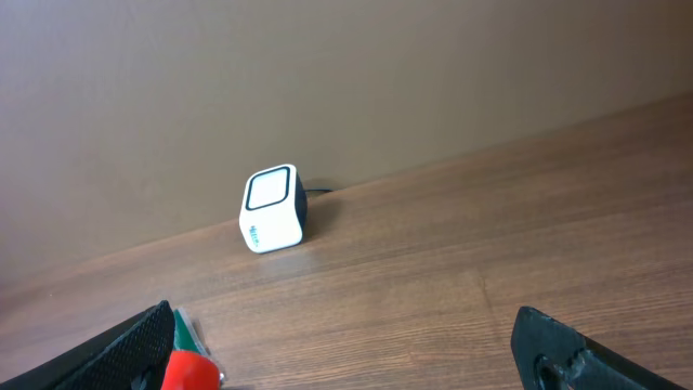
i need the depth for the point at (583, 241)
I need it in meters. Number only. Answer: 0.346
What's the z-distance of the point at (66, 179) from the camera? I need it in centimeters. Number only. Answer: 66.6
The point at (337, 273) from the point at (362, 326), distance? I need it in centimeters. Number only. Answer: 9.6
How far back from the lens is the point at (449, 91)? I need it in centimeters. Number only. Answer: 56.0
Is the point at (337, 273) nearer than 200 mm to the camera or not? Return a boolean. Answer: False
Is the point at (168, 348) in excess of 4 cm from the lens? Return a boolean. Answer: True
